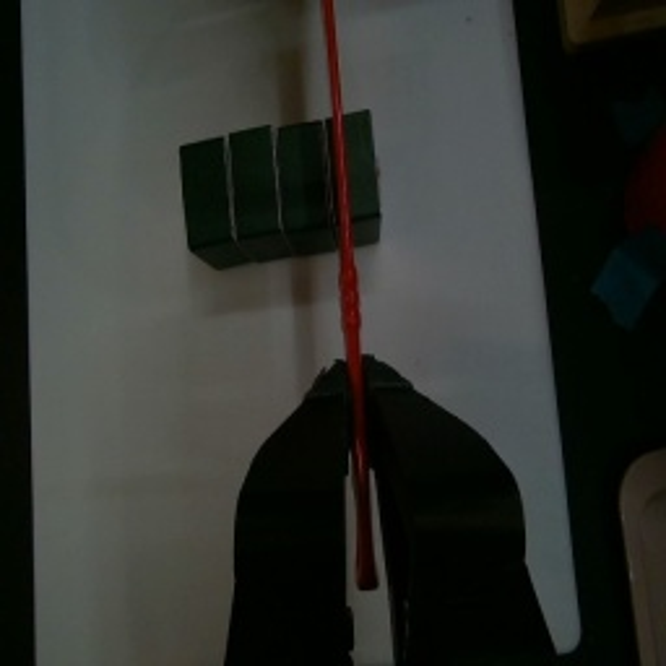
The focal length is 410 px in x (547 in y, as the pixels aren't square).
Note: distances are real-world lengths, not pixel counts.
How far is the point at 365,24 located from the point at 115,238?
0.160m

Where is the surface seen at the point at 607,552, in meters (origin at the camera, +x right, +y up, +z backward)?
(0.129, -0.078, -0.191)

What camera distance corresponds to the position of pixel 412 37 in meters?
0.213

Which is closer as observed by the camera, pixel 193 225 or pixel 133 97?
pixel 193 225

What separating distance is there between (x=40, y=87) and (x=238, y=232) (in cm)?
15.3

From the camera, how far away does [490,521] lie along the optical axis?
7.1cm

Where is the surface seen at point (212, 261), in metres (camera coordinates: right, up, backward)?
(-0.061, 0.027, -0.200)

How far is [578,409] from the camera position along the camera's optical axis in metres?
0.196

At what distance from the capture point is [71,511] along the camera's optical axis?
0.213m

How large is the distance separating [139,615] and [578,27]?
0.311 m

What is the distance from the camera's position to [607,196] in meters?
0.201

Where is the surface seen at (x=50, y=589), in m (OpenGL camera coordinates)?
(-0.149, -0.100, -0.211)

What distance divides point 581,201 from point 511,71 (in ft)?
0.201

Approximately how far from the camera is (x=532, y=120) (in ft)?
0.674

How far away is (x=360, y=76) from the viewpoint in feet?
0.701

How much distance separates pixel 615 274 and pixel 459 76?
0.108m

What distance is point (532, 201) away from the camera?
20.3 centimetres

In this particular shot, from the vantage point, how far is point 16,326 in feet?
0.727

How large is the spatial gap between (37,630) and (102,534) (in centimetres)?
5.0
